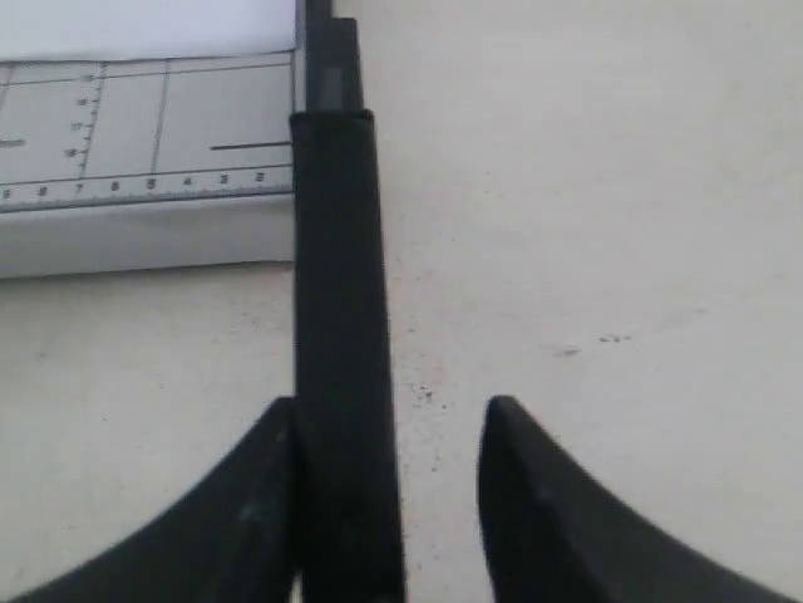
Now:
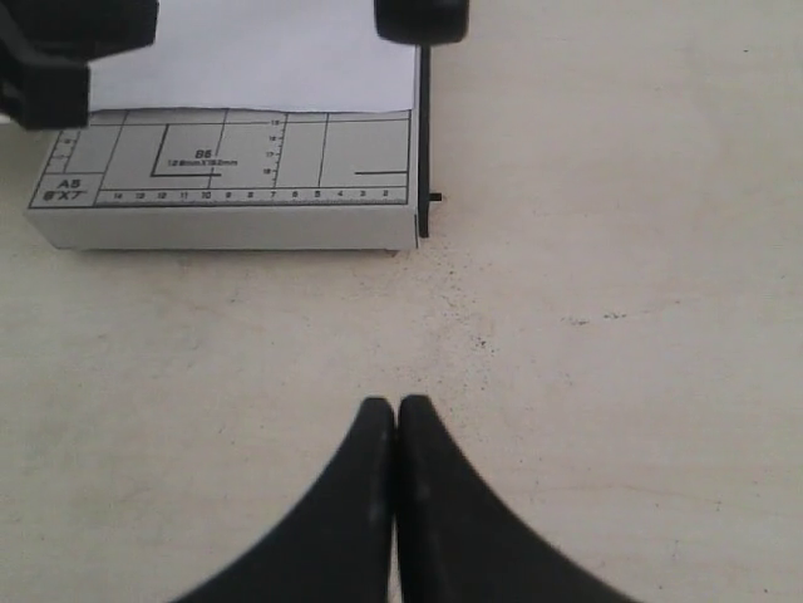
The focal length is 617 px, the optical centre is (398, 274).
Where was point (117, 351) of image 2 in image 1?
out of view
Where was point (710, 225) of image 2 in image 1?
[727, 194]
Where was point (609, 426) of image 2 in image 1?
hidden
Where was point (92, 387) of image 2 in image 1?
out of view
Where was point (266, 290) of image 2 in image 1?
[92, 338]
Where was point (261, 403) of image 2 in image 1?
[81, 530]
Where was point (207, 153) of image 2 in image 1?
out of view
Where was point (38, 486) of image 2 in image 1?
out of view
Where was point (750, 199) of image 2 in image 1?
[774, 155]
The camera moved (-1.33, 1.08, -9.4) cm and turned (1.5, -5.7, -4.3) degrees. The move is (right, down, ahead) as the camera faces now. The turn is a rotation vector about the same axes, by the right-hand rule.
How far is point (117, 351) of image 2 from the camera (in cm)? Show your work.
In image 1: out of view, so can't triangulate
Estimated depth: about 28.3 cm
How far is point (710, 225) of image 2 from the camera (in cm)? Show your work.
In image 1: (727, 194)
Lens distortion: small
Without the rotation = (727, 194) rotated by (-1.5, 5.7, 4.3) degrees = (814, 235)
Parallax in x = 814 - 710 = 104 px
Pixels from centre = 814 - 398 = 416 px
Depth = (focal length * move right - pixels from centre * move ahead) / parallax = (617 * (-1.33) - 416 * (-9.4)) / 104 = (-820.61 - (-3910.4)) / 104 = 3089.79 / 104 = 29.7 cm
